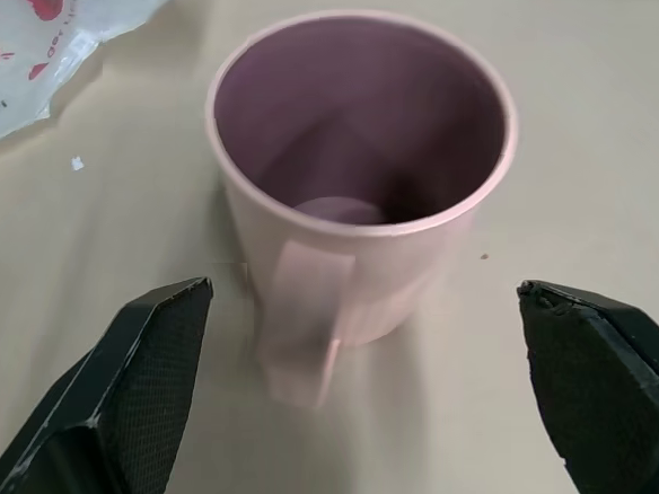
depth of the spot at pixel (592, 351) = 8 centimetres.
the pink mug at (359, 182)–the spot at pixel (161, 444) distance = 13 centimetres.
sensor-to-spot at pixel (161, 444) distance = 7 centimetres.
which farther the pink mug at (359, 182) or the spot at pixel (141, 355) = The pink mug at (359, 182).
